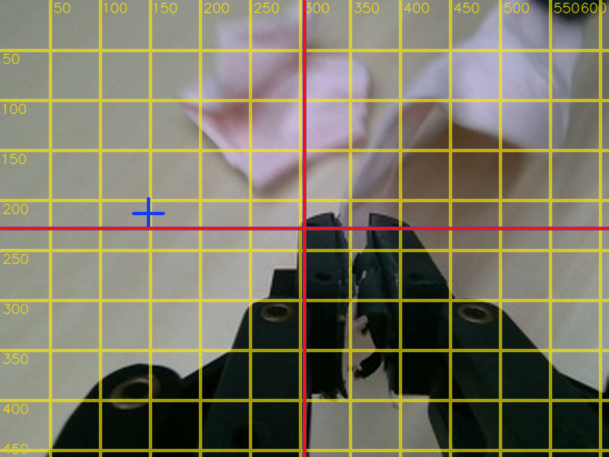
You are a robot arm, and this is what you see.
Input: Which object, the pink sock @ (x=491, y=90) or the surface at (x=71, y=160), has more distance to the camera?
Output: The surface at (x=71, y=160).
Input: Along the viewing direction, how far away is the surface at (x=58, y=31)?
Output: 339 mm.
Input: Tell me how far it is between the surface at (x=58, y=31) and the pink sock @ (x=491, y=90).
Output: 350 mm.
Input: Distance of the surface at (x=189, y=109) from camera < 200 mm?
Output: No.
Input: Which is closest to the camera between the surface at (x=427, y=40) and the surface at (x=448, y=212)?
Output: The surface at (x=448, y=212).
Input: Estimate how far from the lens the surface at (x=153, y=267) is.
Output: 211 mm.
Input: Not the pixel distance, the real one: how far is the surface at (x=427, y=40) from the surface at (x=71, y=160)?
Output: 227 mm.
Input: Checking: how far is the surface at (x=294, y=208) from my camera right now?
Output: 203 mm.
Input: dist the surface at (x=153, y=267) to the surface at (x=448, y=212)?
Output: 146 mm.
